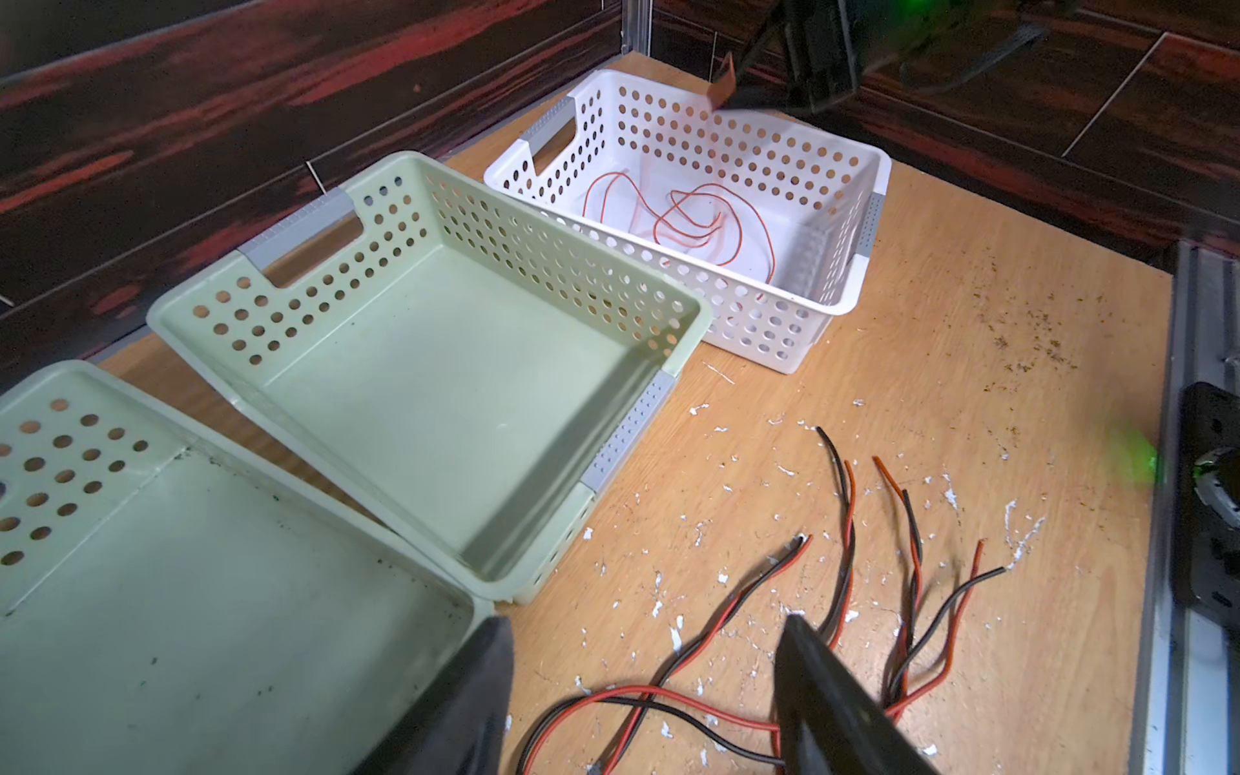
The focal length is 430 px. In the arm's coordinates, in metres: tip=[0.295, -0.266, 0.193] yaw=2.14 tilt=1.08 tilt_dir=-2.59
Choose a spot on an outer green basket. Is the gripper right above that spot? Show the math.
Outer green basket: at (462, 367)
Going straight down, the gripper lands at: (628, 692)
Gap right in the picture ≈ -0.133 m
Gap up in the picture ≈ 0.205 m
Picture right, in the arm's axes = (cos(yaw), sin(yaw)) = (cos(2.14), sin(2.14)) = (-0.539, 0.842)
Picture up, in the arm's axes = (-sin(yaw), cos(yaw)) = (-0.842, -0.539)
Move = gap right × picture right + gap up × picture up = -0.133 × (-0.539, 0.842) + 0.205 × (-0.842, -0.539) = (-0.101, -0.222) m
New position = tip + move = (0.295, -0.266) + (-0.101, -0.222) = (0.194, -0.488) m
Length of the move = √((-0.101)² + (-0.222)²) = 0.244 m
Lined up (within 0.02 m)? 0.244 ≥ 0.02, so no
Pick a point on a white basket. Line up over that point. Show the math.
White basket: at (811, 179)
Going straight down, the gripper lands at: (628, 692)
Gap right in the picture ≈ 0.176 m
Gap up in the picture ≈ 0.391 m
Picture right, in the arm's axes = (cos(yaw), sin(yaw)) = (cos(2.14), sin(2.14)) = (-0.539, 0.842)
Picture up, in the arm's axes = (-sin(yaw), cos(yaw)) = (-0.842, -0.539)
Move = gap right × picture right + gap up × picture up = 0.176 × (-0.539, 0.842) + 0.391 × (-0.842, -0.539) = (-0.424, -0.063) m
New position = tip + move = (0.295, -0.266) + (-0.424, -0.063) = (-0.129, -0.329) m
Length of the move = √((-0.424)² + (-0.063)²) = 0.429 m
Lined up to begin with (within 0.02 m)? 0.429 ≥ 0.02, so no
